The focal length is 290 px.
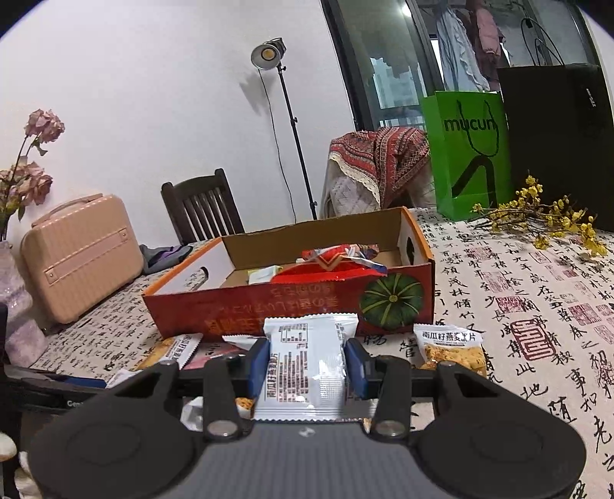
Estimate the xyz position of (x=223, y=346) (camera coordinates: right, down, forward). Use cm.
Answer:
(-9.6, 7.8, 30.8)

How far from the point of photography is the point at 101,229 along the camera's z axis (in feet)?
1.804

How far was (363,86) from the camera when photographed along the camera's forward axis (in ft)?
5.491

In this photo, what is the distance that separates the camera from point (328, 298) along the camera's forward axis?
0.257 meters

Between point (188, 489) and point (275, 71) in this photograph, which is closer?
point (188, 489)

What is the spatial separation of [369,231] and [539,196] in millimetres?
376

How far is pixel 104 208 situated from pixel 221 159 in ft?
2.945

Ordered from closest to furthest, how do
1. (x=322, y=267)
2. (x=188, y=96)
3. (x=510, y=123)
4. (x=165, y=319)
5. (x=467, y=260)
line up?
1. (x=322, y=267)
2. (x=165, y=319)
3. (x=467, y=260)
4. (x=510, y=123)
5. (x=188, y=96)

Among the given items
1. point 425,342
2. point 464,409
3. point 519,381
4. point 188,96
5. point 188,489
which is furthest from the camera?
point 188,96

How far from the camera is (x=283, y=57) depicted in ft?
4.923

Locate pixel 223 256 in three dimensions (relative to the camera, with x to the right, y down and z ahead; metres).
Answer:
(-0.155, -0.037, 0.504)

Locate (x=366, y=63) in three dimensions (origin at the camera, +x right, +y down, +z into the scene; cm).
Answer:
(42.3, -155.8, 162.1)

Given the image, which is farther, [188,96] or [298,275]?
[188,96]

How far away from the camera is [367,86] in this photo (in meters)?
1.716

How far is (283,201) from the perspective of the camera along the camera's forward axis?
2024mm

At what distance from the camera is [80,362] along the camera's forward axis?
1.073 ft

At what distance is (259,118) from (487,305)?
6.361 ft

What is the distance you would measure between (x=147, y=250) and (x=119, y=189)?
28.4cm

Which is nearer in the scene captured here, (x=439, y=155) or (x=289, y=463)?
(x=289, y=463)

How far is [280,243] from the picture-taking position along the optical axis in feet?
1.613

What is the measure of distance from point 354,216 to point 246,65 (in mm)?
1840

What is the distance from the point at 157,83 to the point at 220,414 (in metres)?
1.335

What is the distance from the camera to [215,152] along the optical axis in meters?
1.288
